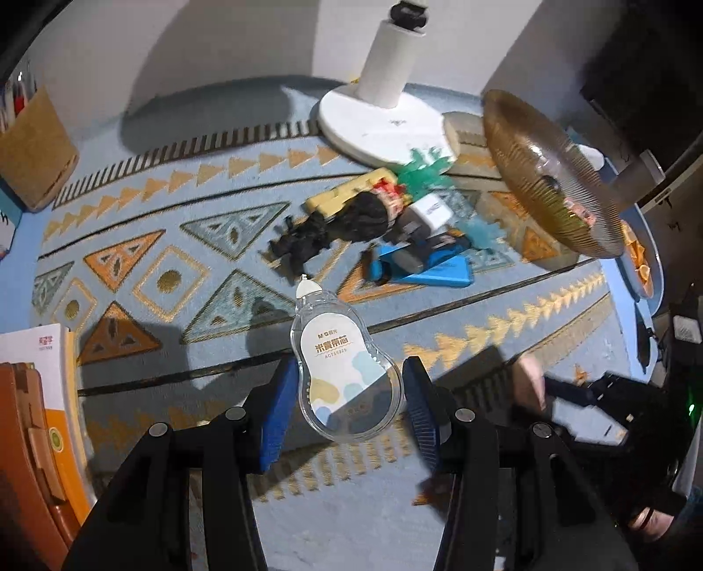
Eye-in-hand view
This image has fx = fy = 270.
Is the spot at pixel x=172, y=144 farther from the camera than the spot at pixel x=269, y=367? Answer yes or no.
Answer: yes
I'd like to know how much farther the spot at pixel x=302, y=163 is than the spot at pixel x=348, y=290 from where the camera is.
Answer: 31 millimeters
What is the distance between the camera and the spot at pixel x=370, y=314?
Answer: 177 millimeters
distance camera the spot at pixel x=553, y=406
Answer: 182 millimeters
Estimate the real-world distance between the spot at pixel x=302, y=163 and the spot at pixel x=381, y=276.
Answer: 121 millimeters
distance camera the spot at pixel x=381, y=276
Answer: 178 millimeters
Judging from the image, how far is the spot at pixel x=172, y=144 from the spot at pixel x=370, y=314?
Answer: 243 millimeters
Estimate the real-world distance between the spot at pixel x=553, y=406 and the spot at pixel x=348, y=290.
Answer: 221 millimeters
